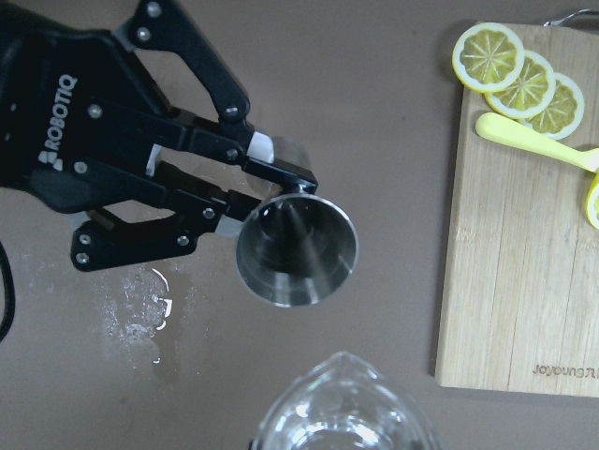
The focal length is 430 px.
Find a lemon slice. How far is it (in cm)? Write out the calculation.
Pixel: (558, 121)
Edges: (542, 132), (577, 86)
Size in the image = √((577 - 542)² + (132 - 86)²) = 58 px
Actual size ≈ 4.8 cm
Distance = focal length × actual size / size in the image = 430 × 4.8 / 58 = 35.6 cm
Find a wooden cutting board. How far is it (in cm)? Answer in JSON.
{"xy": [518, 330], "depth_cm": 39.6}
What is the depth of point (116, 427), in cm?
43.0
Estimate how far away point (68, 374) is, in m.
0.426
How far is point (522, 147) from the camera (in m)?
0.374
